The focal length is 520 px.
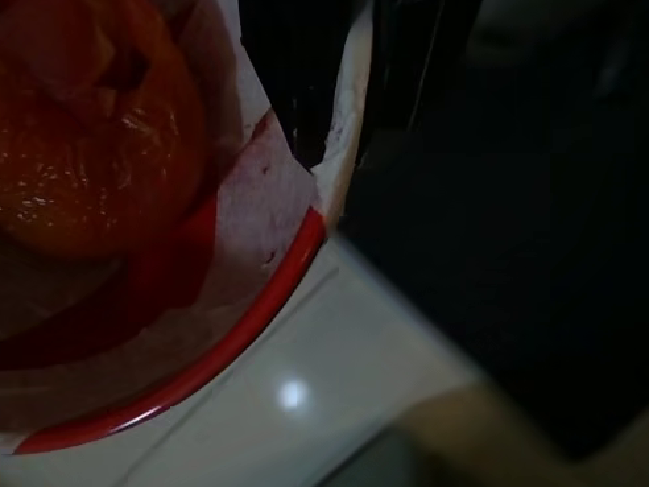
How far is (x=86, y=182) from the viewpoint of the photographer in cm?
14.0

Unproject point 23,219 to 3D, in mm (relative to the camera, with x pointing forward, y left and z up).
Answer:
(141, 84, 7)

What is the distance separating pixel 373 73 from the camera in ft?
0.230

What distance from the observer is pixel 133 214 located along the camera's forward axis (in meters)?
0.151

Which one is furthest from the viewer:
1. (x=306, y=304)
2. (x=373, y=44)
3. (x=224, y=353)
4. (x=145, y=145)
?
(x=306, y=304)

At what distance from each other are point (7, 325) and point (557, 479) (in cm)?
82.9

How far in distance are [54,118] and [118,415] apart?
0.082m

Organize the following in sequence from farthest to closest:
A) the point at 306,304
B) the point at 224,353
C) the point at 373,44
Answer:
1. the point at 306,304
2. the point at 224,353
3. the point at 373,44

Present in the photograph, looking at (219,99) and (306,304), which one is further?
(306,304)

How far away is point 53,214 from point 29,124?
0.025 m

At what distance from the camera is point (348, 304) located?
0.682 m

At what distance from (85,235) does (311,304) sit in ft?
1.801

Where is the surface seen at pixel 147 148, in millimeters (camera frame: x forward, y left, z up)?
(146, 51, 27)

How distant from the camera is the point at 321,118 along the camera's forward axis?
7.4 centimetres

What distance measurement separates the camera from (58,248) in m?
0.149

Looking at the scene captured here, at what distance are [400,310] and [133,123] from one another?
1.868 ft

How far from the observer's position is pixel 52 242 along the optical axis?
0.146m

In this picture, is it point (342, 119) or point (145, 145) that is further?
point (145, 145)

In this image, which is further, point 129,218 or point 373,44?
point 129,218

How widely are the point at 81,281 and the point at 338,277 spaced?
518 millimetres

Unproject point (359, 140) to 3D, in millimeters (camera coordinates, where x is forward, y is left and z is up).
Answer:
(77, -5, 15)

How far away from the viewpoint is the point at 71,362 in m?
0.143

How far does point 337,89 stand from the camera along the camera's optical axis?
7.2cm
